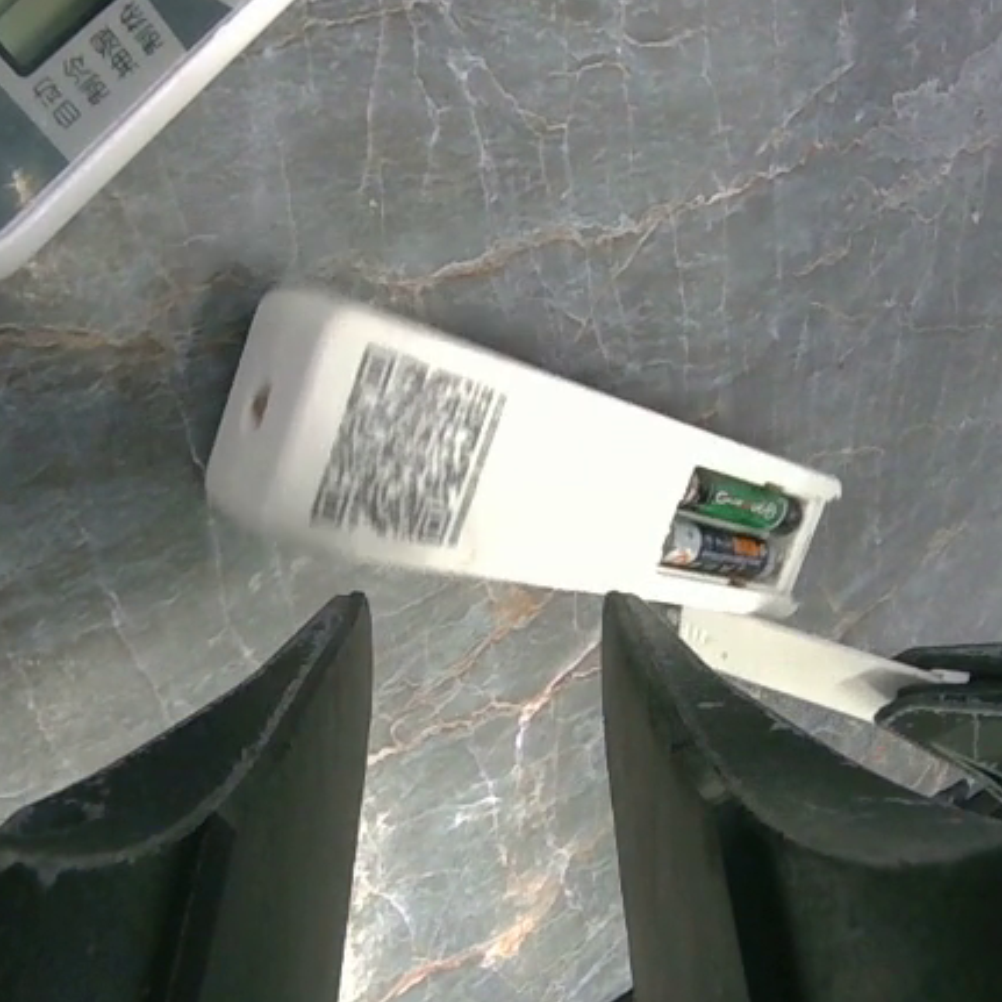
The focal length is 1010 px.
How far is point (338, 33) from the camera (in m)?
0.142
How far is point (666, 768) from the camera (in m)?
0.092
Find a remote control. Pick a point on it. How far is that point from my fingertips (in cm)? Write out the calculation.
Where the fingertips would meet: at (483, 619), depth ≈ 14.9 cm
Remote control: at (568, 487), depth ≈ 17.2 cm
Ahead = object depth - fingertip depth = 17.2 - 14.9 = 2.3 cm
Right of the fingertips ≈ 1.4 cm
Down from the fingertips ≈ -2.0 cm
Total distance = √(ahead² + right² + down²) = √(2.3² + 1.4² + (-2.0)²) = 3.4 cm
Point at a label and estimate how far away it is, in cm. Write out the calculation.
Position in the image: (405, 442)
Edges: (380, 535), (437, 367)
Apparent size = √((437 - 380)² + (535 - 367)²) = 177 px
Real size ≈ 2.6 cm
Distance = focal length × real size / apparent size = 1010 × 2.6 / 177 = 14.8 cm
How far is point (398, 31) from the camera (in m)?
0.148
